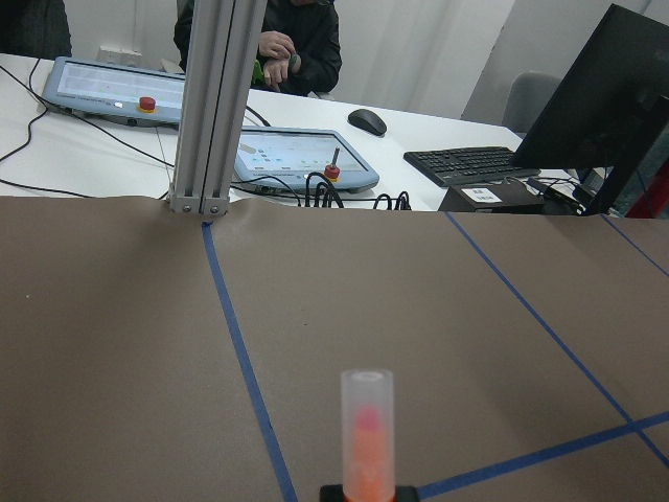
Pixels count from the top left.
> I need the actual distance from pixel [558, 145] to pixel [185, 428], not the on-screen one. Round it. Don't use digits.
ninety-one centimetres
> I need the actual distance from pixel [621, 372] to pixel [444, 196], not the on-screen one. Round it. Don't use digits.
fifty-eight centimetres
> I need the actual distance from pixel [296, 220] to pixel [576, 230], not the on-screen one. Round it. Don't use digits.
fifty-five centimetres
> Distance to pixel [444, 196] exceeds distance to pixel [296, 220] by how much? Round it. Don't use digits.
forty-five centimetres
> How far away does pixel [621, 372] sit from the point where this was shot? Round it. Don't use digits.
fifty-nine centimetres
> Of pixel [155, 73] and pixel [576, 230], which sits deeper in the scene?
pixel [155, 73]
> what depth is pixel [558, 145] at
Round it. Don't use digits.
ninety-nine centimetres
